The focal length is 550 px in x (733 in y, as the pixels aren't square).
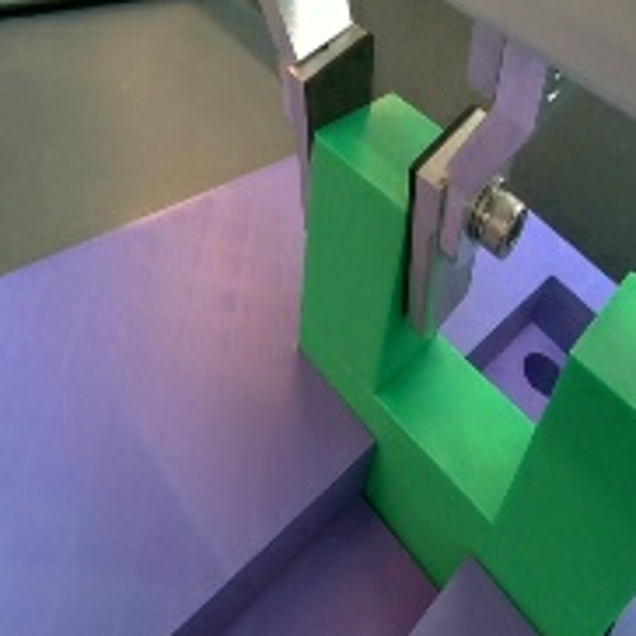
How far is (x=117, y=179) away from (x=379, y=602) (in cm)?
21.6

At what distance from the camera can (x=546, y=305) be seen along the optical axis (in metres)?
0.221

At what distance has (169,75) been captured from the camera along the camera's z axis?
35.7 cm

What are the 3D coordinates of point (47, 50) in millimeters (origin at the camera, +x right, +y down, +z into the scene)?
(-162, -120, 346)

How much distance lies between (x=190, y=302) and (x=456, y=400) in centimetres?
8.3

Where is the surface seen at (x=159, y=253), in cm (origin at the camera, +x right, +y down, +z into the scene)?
(-5.1, -1.5, 18.1)

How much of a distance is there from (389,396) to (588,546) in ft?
0.191

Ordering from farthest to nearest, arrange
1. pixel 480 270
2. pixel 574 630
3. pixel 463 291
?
pixel 480 270 > pixel 463 291 > pixel 574 630

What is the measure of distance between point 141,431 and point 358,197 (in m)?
0.071

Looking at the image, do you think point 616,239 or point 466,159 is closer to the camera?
point 466,159

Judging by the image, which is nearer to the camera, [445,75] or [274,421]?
[274,421]

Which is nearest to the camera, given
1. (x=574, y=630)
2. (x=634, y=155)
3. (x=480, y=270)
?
(x=574, y=630)

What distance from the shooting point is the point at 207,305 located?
0.562 feet

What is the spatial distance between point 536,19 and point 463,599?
10.0 cm

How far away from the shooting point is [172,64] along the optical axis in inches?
14.39

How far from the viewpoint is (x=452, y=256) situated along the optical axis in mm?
117

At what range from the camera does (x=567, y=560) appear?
0.372 feet

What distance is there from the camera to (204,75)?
0.365m

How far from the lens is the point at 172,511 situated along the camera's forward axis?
0.130m

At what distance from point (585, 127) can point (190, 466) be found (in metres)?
0.256

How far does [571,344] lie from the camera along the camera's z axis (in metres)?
0.217

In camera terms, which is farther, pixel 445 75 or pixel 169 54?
pixel 169 54

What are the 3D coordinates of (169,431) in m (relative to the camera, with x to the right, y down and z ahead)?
(-0.038, 0.022, 0.143)
